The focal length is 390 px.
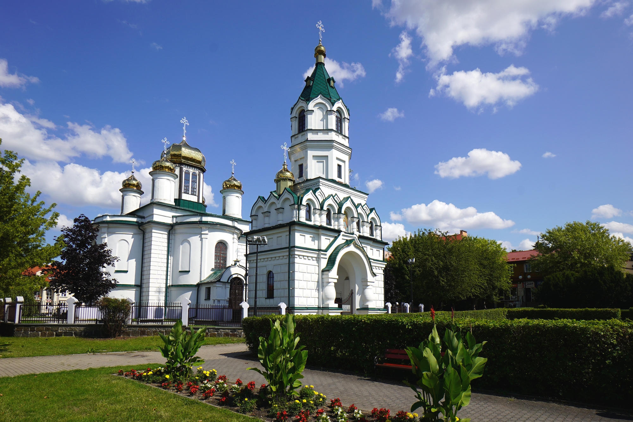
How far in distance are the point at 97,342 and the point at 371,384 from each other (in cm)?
1234

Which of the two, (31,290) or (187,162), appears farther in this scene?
(187,162)

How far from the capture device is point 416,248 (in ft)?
129

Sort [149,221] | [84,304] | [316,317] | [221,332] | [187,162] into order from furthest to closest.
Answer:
[187,162] > [149,221] > [84,304] > [221,332] > [316,317]

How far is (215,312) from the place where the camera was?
75.2 feet

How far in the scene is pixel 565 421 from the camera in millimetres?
5945

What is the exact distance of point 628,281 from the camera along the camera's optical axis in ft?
109

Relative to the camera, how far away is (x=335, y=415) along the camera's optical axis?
6.03m

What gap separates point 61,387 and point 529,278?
6428 cm

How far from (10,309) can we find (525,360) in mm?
21493

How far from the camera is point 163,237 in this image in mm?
28891

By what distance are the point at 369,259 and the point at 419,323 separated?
15.1 metres

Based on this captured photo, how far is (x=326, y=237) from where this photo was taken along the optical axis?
75.0ft

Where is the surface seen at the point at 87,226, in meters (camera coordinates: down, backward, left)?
(0.98, -24.89, 14.49)

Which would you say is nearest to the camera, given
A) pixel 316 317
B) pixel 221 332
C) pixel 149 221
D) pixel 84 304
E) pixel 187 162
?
pixel 316 317

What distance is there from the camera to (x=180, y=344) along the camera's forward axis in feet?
26.5

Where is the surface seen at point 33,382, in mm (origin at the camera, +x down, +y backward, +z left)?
(3473, -7973, 5739)

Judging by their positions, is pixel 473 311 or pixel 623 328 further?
pixel 473 311

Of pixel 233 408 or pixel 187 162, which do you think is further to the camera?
pixel 187 162

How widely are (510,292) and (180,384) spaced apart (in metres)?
54.4

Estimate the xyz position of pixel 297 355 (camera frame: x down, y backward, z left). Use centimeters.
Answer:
(240, -653, 31)

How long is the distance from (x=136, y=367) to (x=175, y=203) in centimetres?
2504

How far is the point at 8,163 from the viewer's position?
41.6 ft
